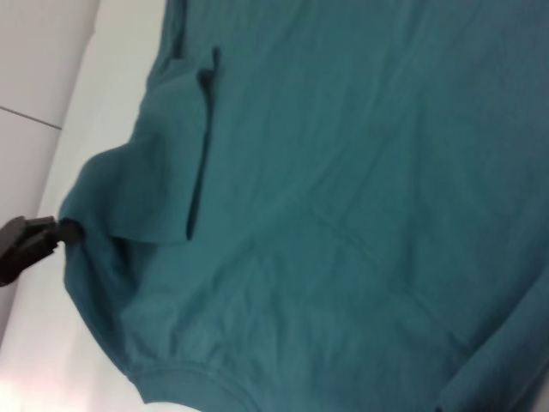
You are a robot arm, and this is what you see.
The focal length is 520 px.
The estimated depth of pixel <54, 377> from the camera is 22.5 inches.
When pixel <480, 258> and pixel <153, 254> are compared by distance to the camera, the closer is pixel <480, 258>.
The Euclidean distance from pixel <265, 198> to pixel <398, 103> measures 4.4 inches.
Pixel <308, 223> and pixel <325, 39> are 4.9 inches apart.
In this image, the depth of pixel <325, 39> is roughly 13.4 inches.
Going straight from pixel <54, 377> to pixel <153, 254> covers 9.3 inches.
